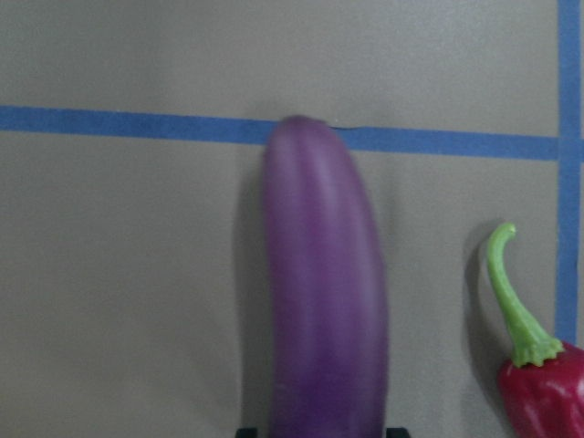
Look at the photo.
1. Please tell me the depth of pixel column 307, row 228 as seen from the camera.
Around 14.4 cm.
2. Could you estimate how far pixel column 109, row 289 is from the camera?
Pixel column 109, row 289 sits about 17.2 cm away.
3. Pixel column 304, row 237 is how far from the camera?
The camera is 14.4 cm from pixel column 304, row 237.
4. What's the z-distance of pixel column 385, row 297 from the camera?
Depth: 15.2 cm.
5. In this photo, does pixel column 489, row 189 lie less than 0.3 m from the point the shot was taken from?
yes
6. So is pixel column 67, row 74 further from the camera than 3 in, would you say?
yes
